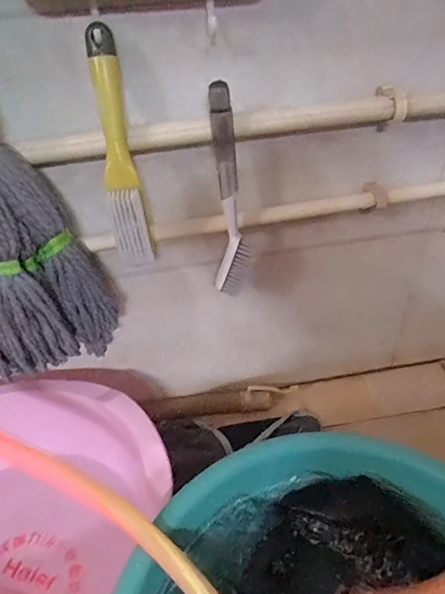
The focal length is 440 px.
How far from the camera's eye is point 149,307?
637 millimetres

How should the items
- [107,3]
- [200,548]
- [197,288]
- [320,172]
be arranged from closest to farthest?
[107,3], [200,548], [320,172], [197,288]

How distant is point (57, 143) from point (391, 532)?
524 mm

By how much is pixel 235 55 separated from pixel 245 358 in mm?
466

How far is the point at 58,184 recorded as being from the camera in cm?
49.8

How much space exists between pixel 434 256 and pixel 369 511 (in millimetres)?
406

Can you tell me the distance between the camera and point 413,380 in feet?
2.61

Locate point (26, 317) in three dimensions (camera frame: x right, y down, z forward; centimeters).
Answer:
(-20.0, 2.0, 44.7)

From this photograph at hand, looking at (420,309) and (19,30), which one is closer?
(19,30)

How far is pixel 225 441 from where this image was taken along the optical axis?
693mm

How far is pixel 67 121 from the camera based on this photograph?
0.47 meters

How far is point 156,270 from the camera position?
598mm

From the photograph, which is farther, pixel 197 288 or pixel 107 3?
pixel 197 288

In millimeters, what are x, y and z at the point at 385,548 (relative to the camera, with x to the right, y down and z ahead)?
(165, 255, 442)

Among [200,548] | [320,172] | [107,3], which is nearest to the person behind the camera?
[107,3]

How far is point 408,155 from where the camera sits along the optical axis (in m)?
0.57

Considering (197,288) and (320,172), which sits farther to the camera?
(197,288)

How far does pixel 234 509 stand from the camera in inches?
19.11

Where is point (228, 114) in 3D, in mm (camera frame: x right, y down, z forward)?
(6, -183, 438)

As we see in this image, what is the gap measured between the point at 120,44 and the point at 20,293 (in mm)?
258

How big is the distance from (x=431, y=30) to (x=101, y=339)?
0.51 meters

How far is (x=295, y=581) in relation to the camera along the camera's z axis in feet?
1.43

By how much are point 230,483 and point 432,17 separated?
1.763 feet
